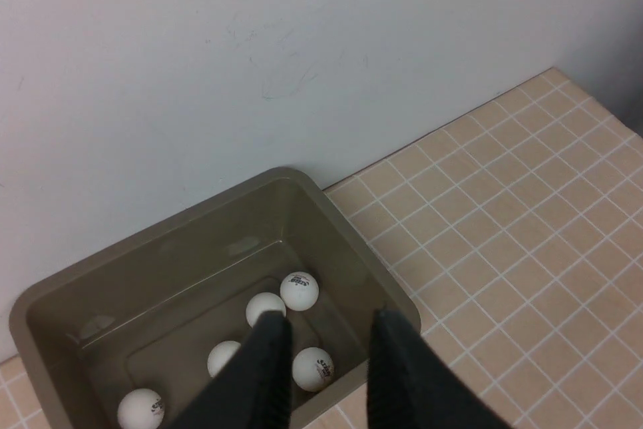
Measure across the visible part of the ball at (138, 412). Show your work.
Actual size ~ 4.0 cm
Endpoints: (117, 412), (164, 412)
Size in the image = 164 - 117 = 47 px
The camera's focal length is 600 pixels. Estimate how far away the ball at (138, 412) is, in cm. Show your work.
Depth = focal length * actual size / size in the image = 600 * 4.0 / 47 = 51.1 cm
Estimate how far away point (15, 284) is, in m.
0.512
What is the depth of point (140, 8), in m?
0.387
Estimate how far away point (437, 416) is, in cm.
7.8
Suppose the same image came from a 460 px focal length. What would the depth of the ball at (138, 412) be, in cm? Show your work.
Depth = focal length * actual size / size in the image = 460 * 4.0 / 47 = 39.1 cm
